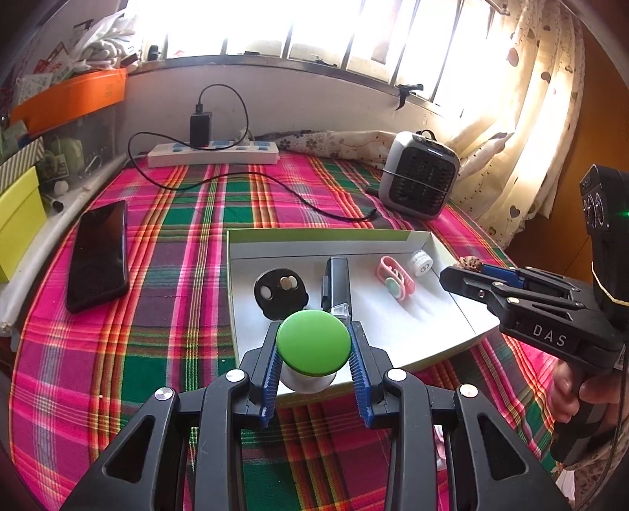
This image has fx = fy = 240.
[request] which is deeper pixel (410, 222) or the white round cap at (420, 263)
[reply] As for pixel (410, 222) and the white round cap at (420, 263), the farther away is pixel (410, 222).
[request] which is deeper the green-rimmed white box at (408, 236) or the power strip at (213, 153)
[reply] As for the green-rimmed white box at (408, 236) and the power strip at (213, 153), the farther away is the power strip.
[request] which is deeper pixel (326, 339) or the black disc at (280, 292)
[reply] As for pixel (326, 339) and the black disc at (280, 292), the farther away is the black disc at (280, 292).
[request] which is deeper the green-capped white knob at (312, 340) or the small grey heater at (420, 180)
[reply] As for the green-capped white knob at (312, 340) and the small grey heater at (420, 180), the farther away is the small grey heater.
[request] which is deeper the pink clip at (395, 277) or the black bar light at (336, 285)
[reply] As for the pink clip at (395, 277) and the black bar light at (336, 285), the farther away is the pink clip.
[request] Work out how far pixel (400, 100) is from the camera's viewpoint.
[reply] In camera coordinates, pixel (400, 100) has a depth of 48.7 centimeters.
